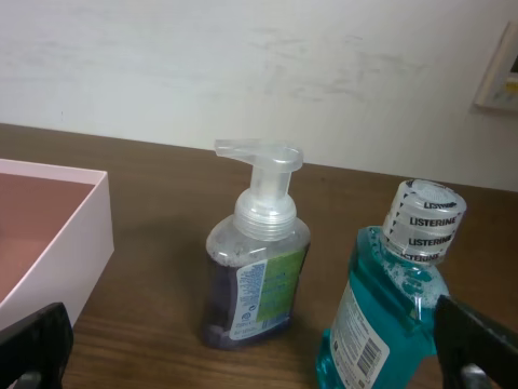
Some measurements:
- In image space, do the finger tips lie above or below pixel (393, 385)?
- above
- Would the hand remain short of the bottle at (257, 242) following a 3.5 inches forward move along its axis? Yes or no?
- yes
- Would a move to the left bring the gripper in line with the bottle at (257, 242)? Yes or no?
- no
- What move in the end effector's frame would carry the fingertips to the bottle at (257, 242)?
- right: 0.5 inches; down: 2.2 inches; forward: 5.0 inches
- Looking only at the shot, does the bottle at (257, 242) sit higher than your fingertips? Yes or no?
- yes
